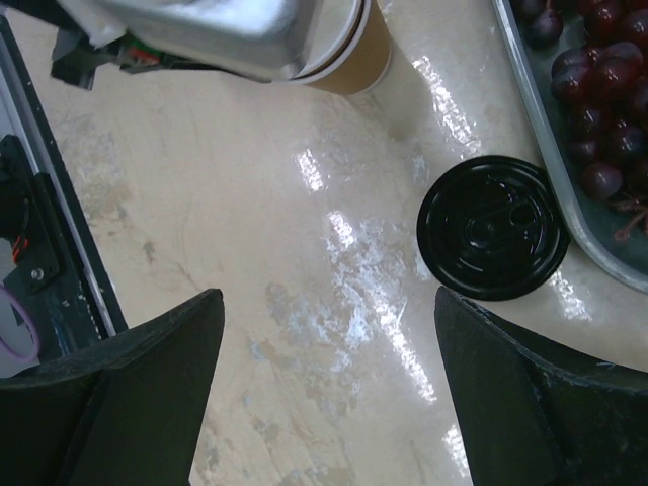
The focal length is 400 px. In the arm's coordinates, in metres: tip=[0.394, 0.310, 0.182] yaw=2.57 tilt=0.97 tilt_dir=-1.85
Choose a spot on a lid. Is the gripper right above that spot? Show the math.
Lid: pixel (491, 232)
Spot straight below the gripper: (414, 280)
Gap right in the image ≈ 0.055 m
Gap up in the image ≈ 0.033 m
Image right, in the arm's axes = (cos(yaw), sin(yaw)) = (cos(2.57), sin(2.57)) = (-0.841, 0.541)
Image up, in the arm's axes = (-sin(yaw), cos(yaw)) = (-0.541, -0.841)
Move = gap right * image right + gap up * image up = 0.055 * (-0.841, 0.541) + 0.033 * (-0.541, -0.841) = (-0.064, 0.002) m
Target = tip + move = (0.394, 0.310) + (-0.064, 0.002) = (0.330, 0.312) m
Length of the move = sqrt((-0.064)^2 + 0.002^2) = 0.064 m
Lined up (within 0.02 m)? 0.064 >= 0.02, so no
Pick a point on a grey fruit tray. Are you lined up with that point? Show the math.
Grey fruit tray: pixel (601, 225)
Spot straight below the gripper: (414, 280)
Gap right in the image ≈ 0.118 m
Gap up in the image ≈ 0.036 m
Image right, in the arm's axes = (cos(yaw), sin(yaw)) = (cos(2.57), sin(2.57)) = (-0.841, 0.541)
Image up, in the arm's axes = (-sin(yaw), cos(yaw)) = (-0.541, -0.841)
Move = gap right * image right + gap up * image up = 0.118 * (-0.841, 0.541) + 0.036 * (-0.541, -0.841) = (-0.119, 0.034) m
Target = tip + move = (0.394, 0.310) + (-0.119, 0.034) = (0.275, 0.344) m
Length of the move = sqrt((-0.119)^2 + 0.034^2) = 0.124 m
Lined up (within 0.02 m)? 0.124 >= 0.02, so no
